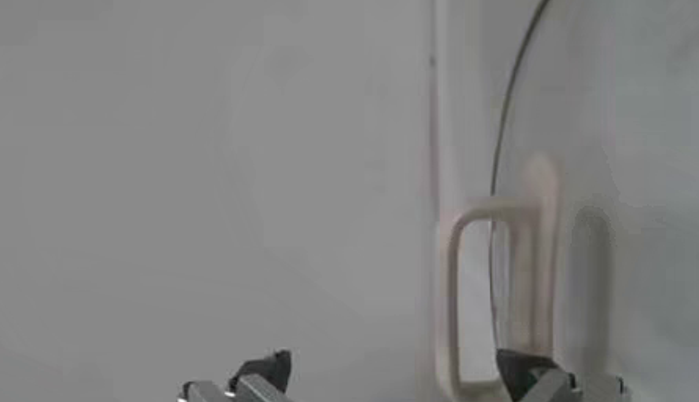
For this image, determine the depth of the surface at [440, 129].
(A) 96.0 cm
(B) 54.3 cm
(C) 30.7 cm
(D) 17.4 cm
(B) 54.3 cm
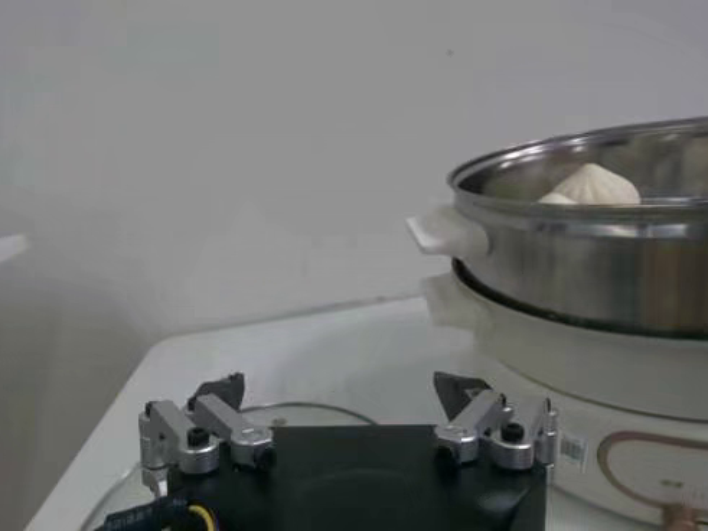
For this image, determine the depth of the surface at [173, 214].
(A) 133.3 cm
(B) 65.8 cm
(B) 65.8 cm
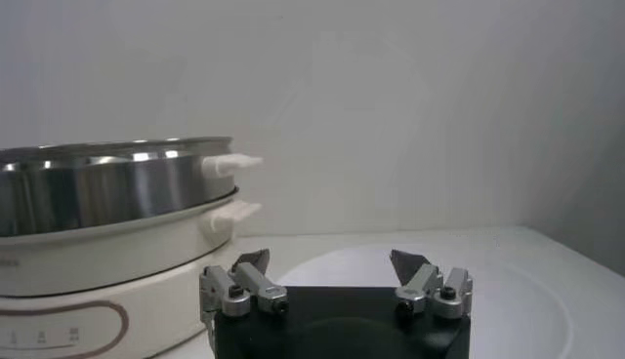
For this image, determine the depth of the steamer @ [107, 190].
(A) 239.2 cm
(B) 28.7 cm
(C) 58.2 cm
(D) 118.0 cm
(B) 28.7 cm
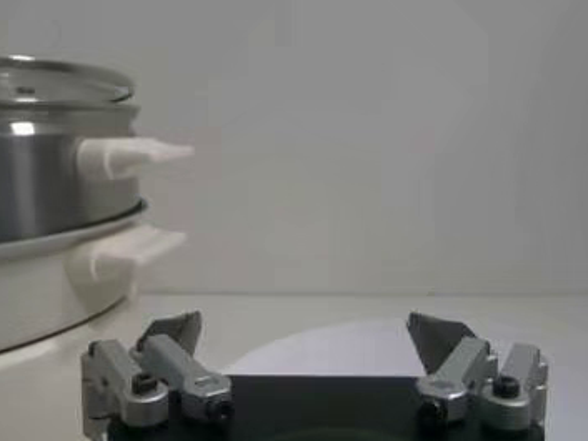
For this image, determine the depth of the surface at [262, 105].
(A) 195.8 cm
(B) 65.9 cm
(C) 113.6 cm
(B) 65.9 cm
